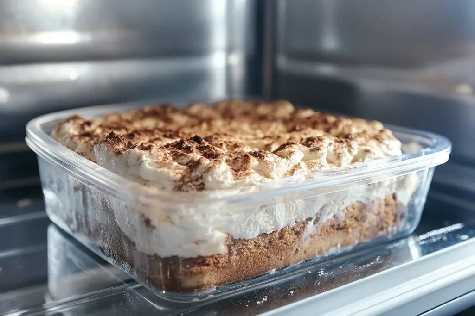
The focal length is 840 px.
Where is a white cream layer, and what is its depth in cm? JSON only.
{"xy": [246, 220], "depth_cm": 45.0}
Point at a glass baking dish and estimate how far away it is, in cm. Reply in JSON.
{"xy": [222, 213], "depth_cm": 44.2}
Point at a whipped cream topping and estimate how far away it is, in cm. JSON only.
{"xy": [223, 143], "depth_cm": 51.6}
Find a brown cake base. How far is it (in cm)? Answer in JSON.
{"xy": [256, 249], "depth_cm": 46.4}
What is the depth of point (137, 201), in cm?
42.7
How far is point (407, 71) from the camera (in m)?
0.636
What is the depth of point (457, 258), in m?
0.499
